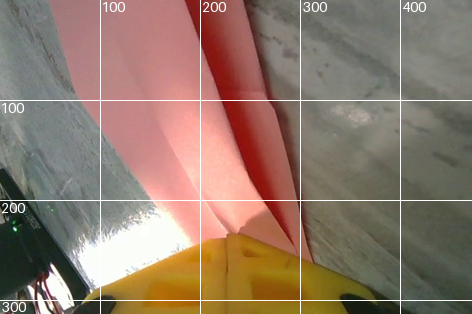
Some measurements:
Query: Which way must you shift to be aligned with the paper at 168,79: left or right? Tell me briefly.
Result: Left!
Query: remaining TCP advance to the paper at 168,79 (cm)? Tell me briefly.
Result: Close to 1.2 cm.
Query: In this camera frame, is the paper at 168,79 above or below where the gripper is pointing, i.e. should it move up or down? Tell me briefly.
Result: Move up in the image.
